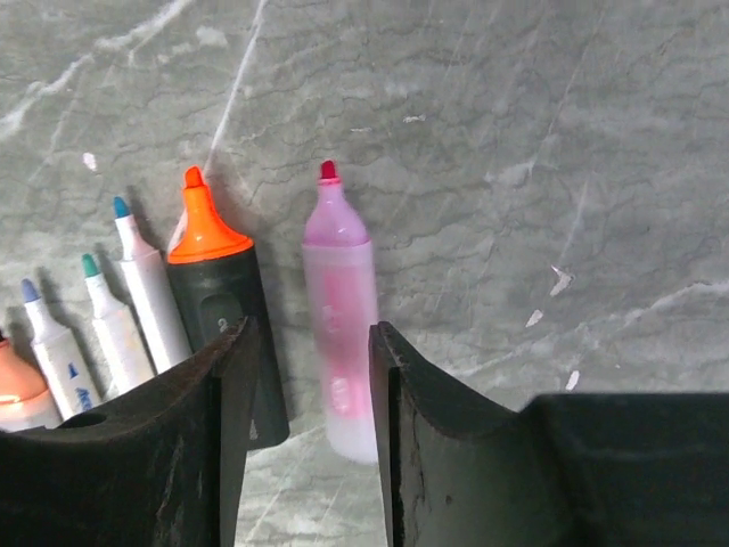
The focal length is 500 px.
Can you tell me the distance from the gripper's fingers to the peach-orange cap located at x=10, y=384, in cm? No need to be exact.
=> 10 cm.
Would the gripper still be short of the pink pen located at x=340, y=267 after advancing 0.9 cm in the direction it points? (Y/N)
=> Y.
